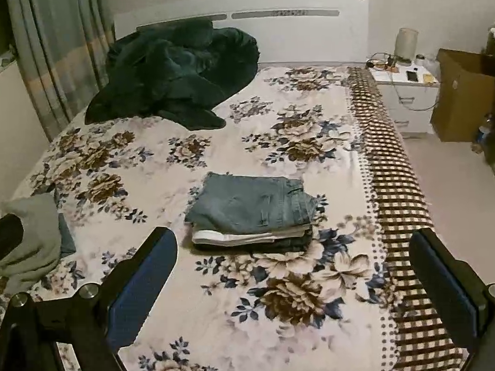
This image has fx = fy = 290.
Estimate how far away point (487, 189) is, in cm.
143.6
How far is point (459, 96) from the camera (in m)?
1.579
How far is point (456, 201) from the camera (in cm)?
138.6
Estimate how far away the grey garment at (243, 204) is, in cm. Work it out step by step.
True span ~ 31.7 cm
Edge pixels: (195, 201), (314, 209)
Apparent span = sqrt((314 - 195)**2 + (209 - 201)**2) = 119 px
Distance from the camera = focal length * true span / apparent span = 290 * 31.7 / 119 = 77.3 cm
